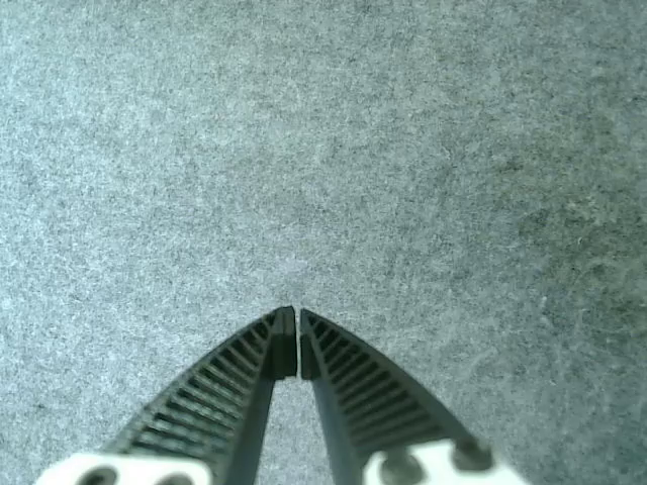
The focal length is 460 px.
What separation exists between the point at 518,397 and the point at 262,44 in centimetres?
21.7

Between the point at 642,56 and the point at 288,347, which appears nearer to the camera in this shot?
the point at 288,347

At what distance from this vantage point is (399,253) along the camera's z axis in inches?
9.02

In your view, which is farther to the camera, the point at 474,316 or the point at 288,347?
the point at 474,316

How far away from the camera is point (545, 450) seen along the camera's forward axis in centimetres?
21.8

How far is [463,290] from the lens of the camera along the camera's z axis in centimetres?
22.3

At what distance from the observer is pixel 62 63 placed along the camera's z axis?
0.25 meters

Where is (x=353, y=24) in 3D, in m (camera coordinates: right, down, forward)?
(0.020, -0.109, 0.235)

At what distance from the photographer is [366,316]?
23.0cm

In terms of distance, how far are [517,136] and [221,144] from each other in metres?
0.15

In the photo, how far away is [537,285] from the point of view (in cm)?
21.8

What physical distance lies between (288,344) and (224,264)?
12.4 cm

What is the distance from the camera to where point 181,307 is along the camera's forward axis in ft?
0.79

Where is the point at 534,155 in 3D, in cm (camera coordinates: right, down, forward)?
(10.4, -3.9, 21.8)

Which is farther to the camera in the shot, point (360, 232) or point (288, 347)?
point (360, 232)

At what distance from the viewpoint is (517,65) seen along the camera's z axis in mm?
220

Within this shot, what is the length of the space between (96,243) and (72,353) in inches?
2.42

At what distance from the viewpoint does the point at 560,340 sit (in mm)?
217

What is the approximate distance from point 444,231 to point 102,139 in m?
0.19

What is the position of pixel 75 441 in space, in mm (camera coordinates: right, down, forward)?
(-128, 108, 246)

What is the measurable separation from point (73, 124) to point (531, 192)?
0.24m
